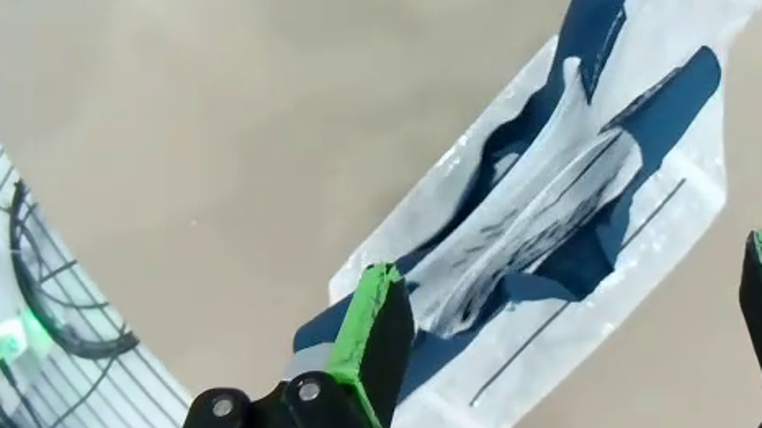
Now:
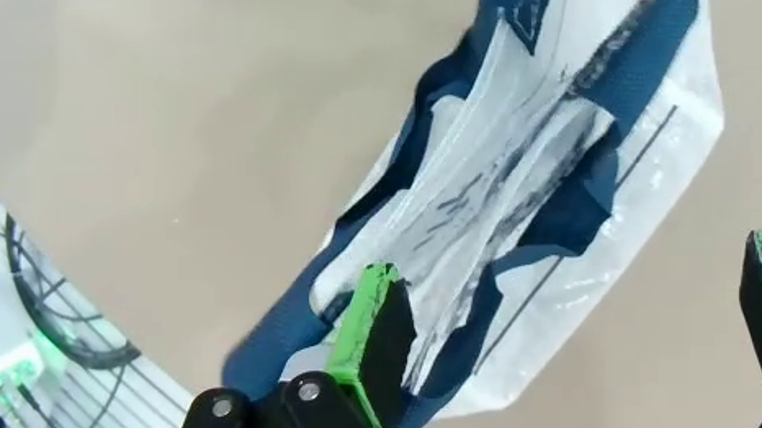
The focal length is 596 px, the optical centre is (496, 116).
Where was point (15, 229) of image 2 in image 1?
[21, 207]
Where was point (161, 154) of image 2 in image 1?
[197, 159]
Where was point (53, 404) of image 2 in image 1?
[29, 385]
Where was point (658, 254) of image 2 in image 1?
[653, 311]
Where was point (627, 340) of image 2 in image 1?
[616, 388]
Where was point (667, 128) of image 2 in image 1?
[675, 197]
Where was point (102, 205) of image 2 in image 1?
[129, 198]
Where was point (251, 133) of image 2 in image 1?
[289, 153]
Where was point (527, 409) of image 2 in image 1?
out of view
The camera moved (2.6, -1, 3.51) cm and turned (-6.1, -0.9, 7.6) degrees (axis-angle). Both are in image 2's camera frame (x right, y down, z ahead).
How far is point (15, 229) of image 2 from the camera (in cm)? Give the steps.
Same point in image 1: (21, 207)
Lens distortion: too large to triangulate
Depth by eye ≈ 53.6 cm
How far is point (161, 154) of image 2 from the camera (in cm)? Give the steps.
Same point in image 1: (197, 159)
Lens distortion: too large to triangulate
Depth by eye ≈ 39.1 cm
